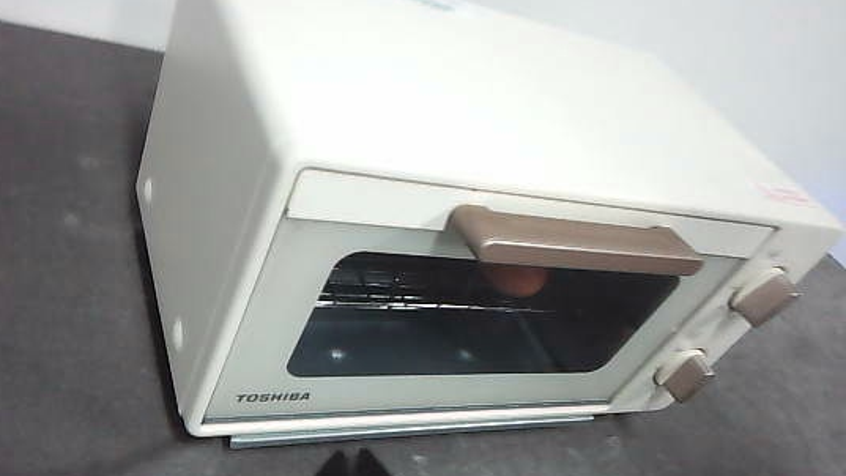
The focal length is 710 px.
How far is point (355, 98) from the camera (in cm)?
30.3
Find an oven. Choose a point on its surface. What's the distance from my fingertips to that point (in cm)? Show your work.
Where the fingertips would meet: pixel (359, 469), depth ≈ 12.3 cm
Oven: pixel (468, 107), depth ≈ 34.1 cm
Ahead = object depth − fingertip depth = 34.1 − 12.3 = 21.8 cm
Right of the fingertips ≈ 5.4 cm
Down from the fingertips ≈ -12.0 cm
Total distance = √(ahead² + right² + down²) = √(21.8² + 5.4² + (-12.0)²) = 25.5 cm
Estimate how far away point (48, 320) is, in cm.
42.2
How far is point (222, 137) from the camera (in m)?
0.32
